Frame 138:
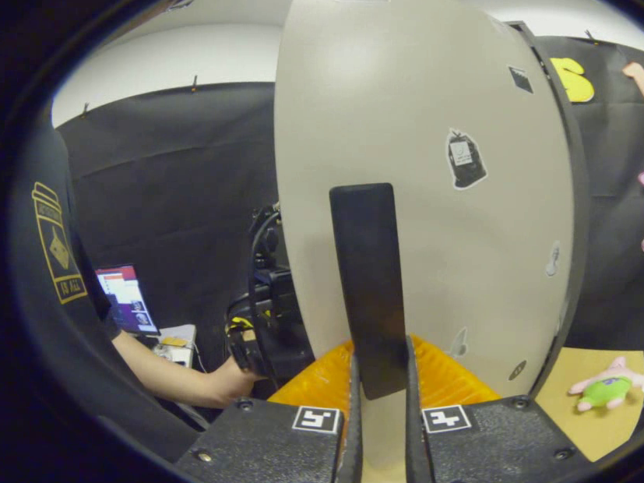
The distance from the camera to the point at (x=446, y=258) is 5.3 inches.
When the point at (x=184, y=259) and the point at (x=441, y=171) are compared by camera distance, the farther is the point at (x=184, y=259).
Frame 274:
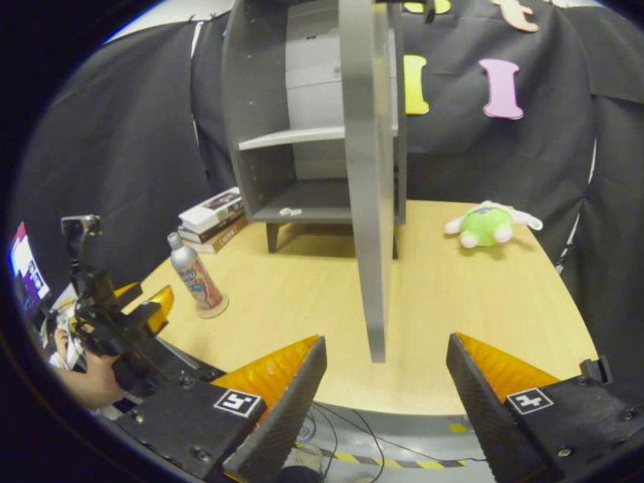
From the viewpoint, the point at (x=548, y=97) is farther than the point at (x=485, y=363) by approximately 13.7 inches.
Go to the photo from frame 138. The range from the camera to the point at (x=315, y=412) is 2.6 inches.
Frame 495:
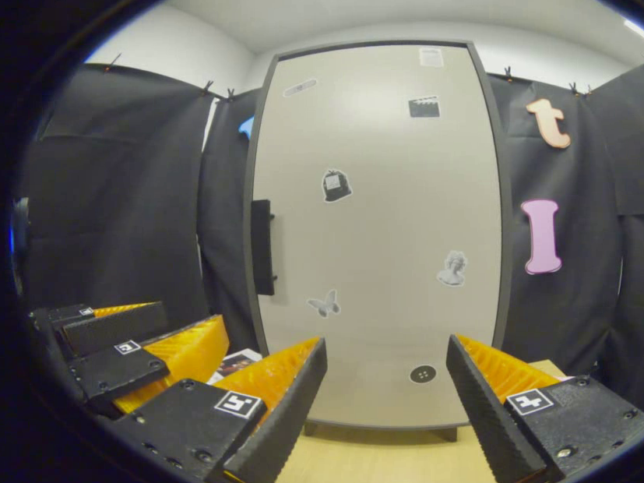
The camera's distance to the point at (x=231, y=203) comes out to 45.4 inches.
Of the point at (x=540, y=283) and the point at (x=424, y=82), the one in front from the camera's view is the point at (x=424, y=82).
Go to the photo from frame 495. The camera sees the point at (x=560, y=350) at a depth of 24.2 inches.
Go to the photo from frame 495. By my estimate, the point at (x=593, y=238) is 21.6 inches from the camera.
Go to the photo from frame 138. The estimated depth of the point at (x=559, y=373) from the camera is 12.8 inches.
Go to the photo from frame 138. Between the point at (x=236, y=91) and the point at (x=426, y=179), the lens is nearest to the point at (x=426, y=179).
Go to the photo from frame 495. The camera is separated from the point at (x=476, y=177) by 11.7 inches.
